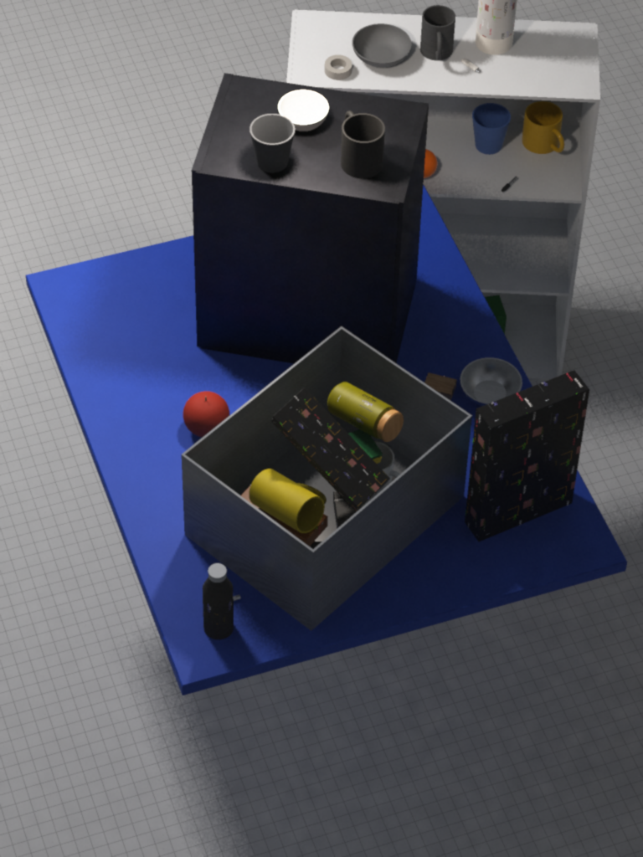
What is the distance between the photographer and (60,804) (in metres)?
4.810

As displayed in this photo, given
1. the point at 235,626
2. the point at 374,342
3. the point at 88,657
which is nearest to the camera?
the point at 235,626

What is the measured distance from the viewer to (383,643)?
507.3 centimetres

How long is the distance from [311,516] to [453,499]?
1.010 feet

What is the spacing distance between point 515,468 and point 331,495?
359 millimetres

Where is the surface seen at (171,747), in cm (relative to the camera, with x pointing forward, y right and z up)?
(489.9, -30.0, -63.8)

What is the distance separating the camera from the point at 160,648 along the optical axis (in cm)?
505.4

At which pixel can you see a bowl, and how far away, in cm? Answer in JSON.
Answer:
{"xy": [304, 109], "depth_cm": 430.6}

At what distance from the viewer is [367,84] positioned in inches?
193.16

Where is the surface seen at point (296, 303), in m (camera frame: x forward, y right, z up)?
(4.408, -0.044, 0.225)

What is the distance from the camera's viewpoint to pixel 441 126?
5.244 meters

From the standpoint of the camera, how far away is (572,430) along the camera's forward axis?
13.657 feet

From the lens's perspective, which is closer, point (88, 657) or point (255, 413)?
point (255, 413)

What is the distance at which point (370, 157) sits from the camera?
4.171 metres

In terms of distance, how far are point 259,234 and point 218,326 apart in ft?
0.878

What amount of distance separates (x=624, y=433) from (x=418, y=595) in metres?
1.380

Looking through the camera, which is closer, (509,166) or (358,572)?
(358,572)

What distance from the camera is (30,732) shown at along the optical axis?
4.916 m
